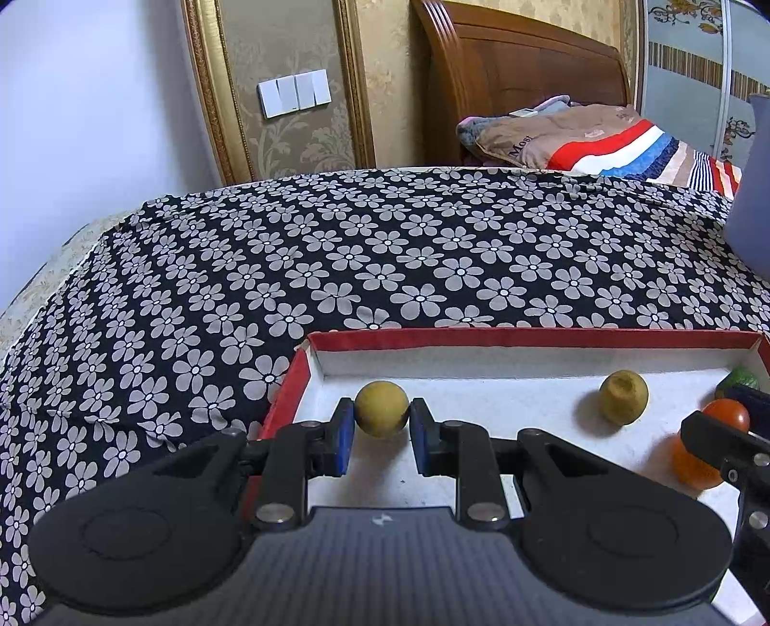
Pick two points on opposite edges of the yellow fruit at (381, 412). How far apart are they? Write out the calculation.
True size ≈ 2.5 cm
Edge pixels: (381, 380), (381, 437)
Size in pixels = 437 − 380 = 57 px
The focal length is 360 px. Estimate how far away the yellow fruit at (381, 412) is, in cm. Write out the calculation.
Depth = focal length × true size / size in pixels = 360 × 2.5 / 57 = 15.8 cm
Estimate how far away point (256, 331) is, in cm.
24.8
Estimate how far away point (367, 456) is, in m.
0.17
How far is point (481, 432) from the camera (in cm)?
9.5
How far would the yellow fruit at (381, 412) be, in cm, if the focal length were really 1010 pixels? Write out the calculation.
Depth = focal length × true size / size in pixels = 1010 × 2.5 / 57 = 44.3 cm
